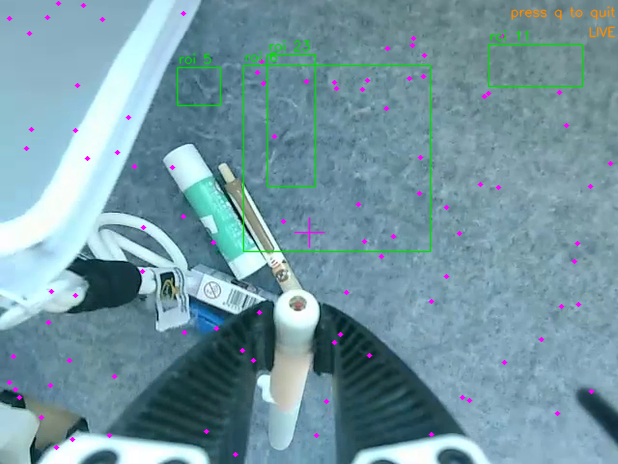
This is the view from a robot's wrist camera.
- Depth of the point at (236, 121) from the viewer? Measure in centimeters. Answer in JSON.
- {"answer_cm": 25.8}
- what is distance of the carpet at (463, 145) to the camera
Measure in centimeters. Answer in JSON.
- {"answer_cm": 25.1}
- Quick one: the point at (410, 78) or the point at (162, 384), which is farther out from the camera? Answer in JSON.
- {"answer": "point at (410, 78)"}
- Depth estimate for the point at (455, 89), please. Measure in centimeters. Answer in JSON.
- {"answer_cm": 24.9}
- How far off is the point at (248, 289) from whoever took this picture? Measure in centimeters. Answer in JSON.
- {"answer_cm": 25.6}
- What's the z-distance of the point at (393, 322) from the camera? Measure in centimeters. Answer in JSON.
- {"answer_cm": 26.6}
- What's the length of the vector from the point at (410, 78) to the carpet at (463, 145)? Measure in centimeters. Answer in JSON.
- {"answer_cm": 4.9}
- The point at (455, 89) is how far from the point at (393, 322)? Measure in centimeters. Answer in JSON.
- {"answer_cm": 14.1}
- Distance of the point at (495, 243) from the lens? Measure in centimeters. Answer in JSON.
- {"answer_cm": 25.7}
